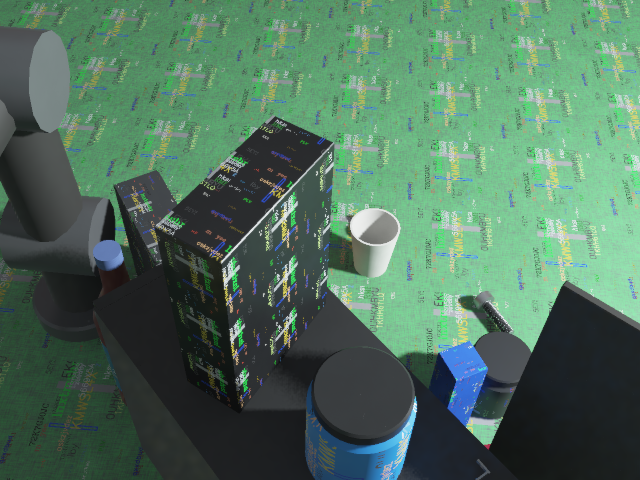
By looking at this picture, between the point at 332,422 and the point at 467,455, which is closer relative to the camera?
the point at 332,422

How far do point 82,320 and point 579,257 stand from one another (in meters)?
0.780

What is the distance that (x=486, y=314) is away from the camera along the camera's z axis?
1.153 metres

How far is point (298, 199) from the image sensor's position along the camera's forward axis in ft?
1.919

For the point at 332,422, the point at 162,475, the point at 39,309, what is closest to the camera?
the point at 332,422

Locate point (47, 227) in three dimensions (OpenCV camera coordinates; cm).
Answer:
(-34.0, -1.6, 94.7)

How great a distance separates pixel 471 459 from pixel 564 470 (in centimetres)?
17.3

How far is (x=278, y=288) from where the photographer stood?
2.071 feet

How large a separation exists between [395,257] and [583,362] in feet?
1.892

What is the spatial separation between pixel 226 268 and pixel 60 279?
58.3 centimetres

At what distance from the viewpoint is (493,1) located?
1707 mm

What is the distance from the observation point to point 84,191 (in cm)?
129.7

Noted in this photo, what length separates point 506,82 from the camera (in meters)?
1.520

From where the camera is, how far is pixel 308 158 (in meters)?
0.585

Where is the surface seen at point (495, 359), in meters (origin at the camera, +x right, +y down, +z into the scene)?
(0.229, 0.156, 0.988)

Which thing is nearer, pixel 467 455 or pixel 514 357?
pixel 467 455

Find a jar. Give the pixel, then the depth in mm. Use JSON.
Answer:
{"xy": [501, 372], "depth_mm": 976}

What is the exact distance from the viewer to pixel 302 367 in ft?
2.354
